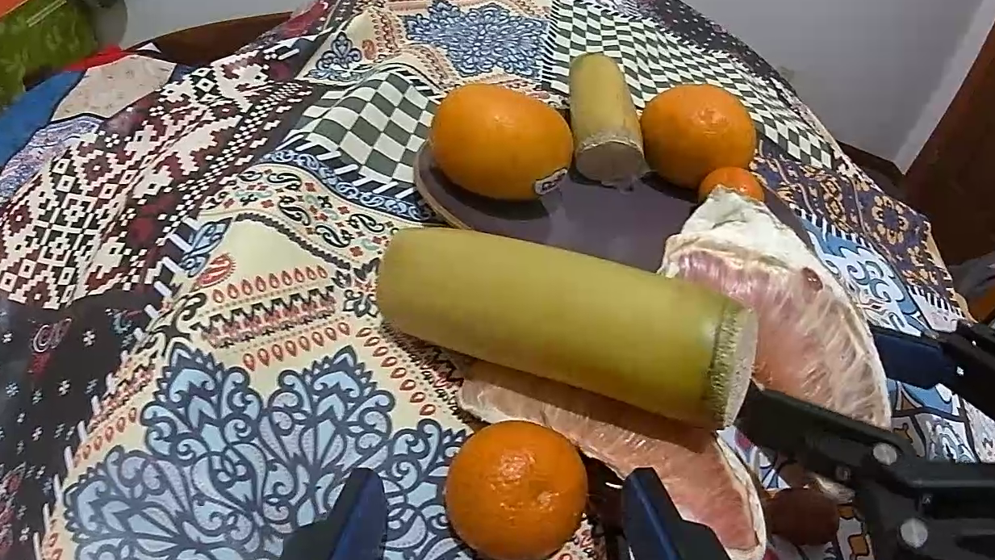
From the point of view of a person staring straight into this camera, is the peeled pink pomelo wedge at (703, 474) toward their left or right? Left.
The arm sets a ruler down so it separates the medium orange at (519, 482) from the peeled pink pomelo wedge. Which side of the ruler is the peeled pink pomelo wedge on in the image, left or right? Right.
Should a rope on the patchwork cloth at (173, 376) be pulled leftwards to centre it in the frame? No.
